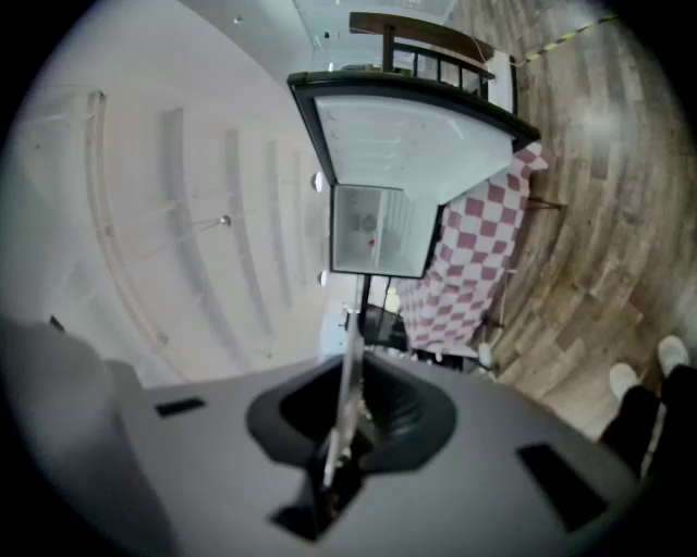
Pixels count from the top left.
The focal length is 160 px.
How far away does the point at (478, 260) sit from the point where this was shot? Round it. 59 centimetres
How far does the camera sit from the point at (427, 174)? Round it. 42 centimetres
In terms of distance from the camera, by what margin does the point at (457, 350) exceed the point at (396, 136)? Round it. 64 centimetres
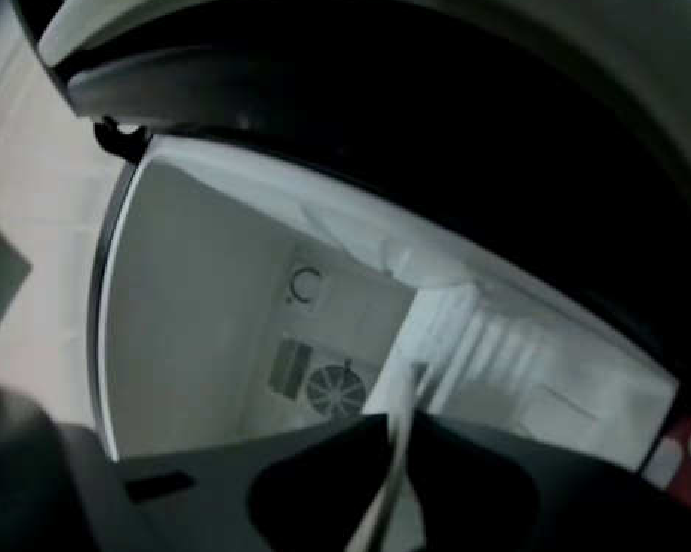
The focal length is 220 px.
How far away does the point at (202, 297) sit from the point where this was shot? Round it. 20 centimetres
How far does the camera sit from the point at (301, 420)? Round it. 29 centimetres
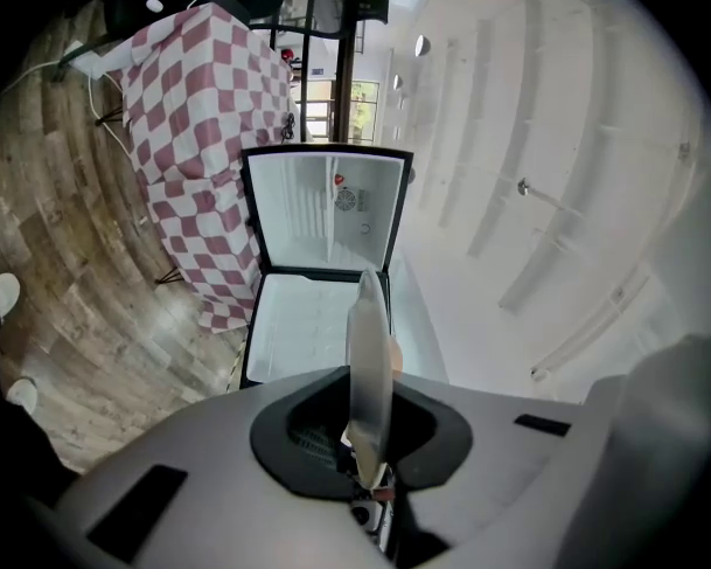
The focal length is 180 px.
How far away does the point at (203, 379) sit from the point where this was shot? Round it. 107 centimetres
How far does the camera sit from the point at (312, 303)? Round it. 57 centimetres
